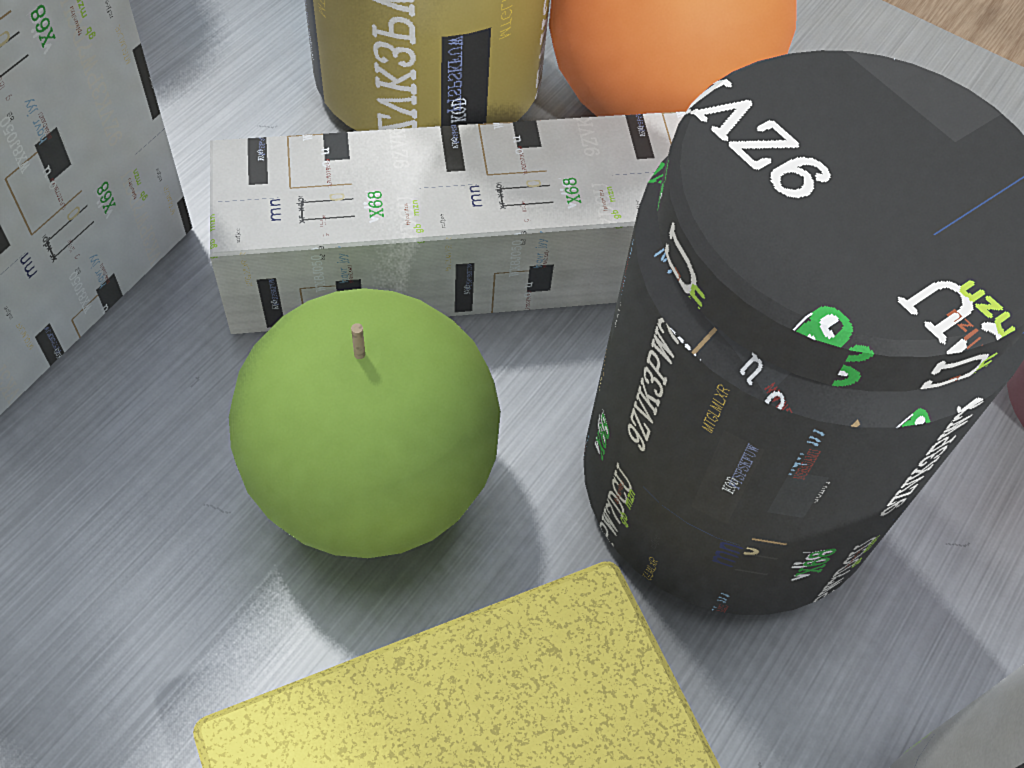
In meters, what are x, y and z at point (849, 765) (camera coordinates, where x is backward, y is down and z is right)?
(-0.268, 0.090, 0.080)

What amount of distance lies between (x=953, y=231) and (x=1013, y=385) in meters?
0.141

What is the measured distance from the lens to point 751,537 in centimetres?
24.4

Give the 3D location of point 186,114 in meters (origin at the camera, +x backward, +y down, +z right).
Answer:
(-0.367, -0.087, -0.105)

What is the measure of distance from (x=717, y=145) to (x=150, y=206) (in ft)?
0.580

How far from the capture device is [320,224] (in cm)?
29.9

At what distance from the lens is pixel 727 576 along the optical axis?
26.3cm

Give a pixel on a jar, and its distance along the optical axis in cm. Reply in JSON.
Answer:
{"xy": [804, 324], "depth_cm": 18.9}

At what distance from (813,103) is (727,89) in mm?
17

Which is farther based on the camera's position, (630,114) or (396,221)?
(630,114)

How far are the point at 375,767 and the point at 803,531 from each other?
10.2cm

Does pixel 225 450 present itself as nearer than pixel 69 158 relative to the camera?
No

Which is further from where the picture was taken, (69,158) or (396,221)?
(396,221)

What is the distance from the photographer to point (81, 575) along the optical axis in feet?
0.926

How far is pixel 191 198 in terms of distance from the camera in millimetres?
348

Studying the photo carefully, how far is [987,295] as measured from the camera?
193 mm

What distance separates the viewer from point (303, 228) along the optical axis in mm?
298

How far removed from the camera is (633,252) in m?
0.224
